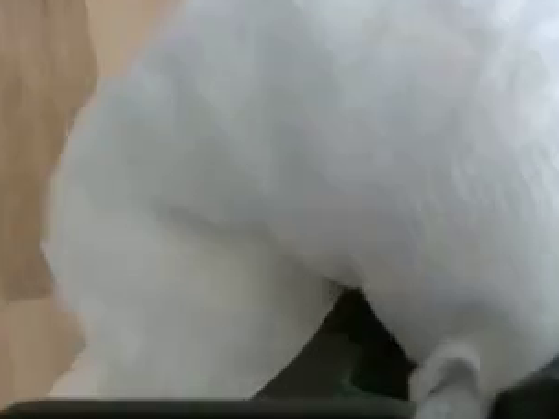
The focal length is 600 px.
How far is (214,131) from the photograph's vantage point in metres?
0.13

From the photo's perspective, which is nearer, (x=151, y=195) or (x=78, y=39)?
(x=151, y=195)

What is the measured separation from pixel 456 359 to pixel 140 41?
16.1cm

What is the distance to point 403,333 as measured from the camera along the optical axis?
0.08m

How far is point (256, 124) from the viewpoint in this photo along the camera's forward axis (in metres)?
0.13

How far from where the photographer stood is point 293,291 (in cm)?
12.8

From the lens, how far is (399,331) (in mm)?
77

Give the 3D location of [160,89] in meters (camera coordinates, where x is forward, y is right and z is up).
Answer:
(0.133, -0.026, 0.027)

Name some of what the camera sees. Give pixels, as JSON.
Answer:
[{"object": "crumpled white fabric garment", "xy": [517, 118]}]

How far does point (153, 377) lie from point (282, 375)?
0.08 meters

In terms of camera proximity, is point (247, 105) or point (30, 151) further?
point (30, 151)

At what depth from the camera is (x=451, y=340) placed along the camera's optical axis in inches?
2.82

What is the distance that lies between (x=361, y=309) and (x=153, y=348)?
74 millimetres

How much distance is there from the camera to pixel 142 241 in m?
0.14

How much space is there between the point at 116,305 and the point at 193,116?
0.05m

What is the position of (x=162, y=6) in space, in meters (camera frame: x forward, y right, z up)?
(0.195, -0.037, 0.066)

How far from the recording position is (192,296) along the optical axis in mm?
135
